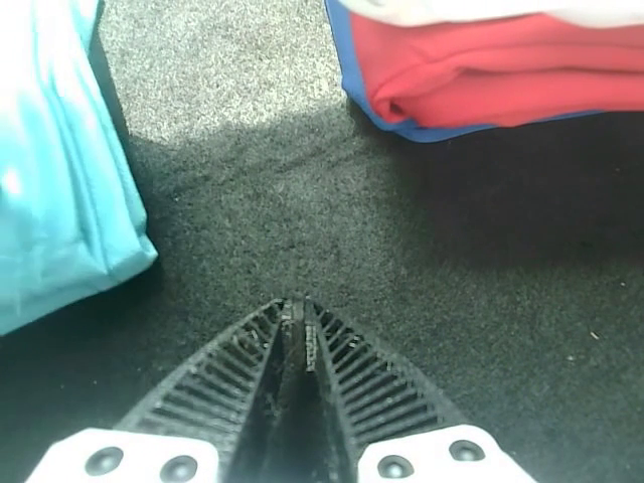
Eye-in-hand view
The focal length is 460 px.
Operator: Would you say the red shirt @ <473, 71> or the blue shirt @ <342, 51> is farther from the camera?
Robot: The blue shirt.
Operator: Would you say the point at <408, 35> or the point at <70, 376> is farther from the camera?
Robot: The point at <70, 376>.
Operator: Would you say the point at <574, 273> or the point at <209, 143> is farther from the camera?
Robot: The point at <209, 143>.
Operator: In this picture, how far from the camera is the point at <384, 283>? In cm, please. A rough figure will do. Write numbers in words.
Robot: Fourteen centimetres.
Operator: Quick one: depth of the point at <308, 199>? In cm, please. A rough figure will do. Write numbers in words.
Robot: Fifteen centimetres.
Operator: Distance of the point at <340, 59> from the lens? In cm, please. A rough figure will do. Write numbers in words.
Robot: Sixteen centimetres.
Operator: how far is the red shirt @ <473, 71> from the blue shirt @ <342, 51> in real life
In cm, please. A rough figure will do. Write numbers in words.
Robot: Five centimetres.
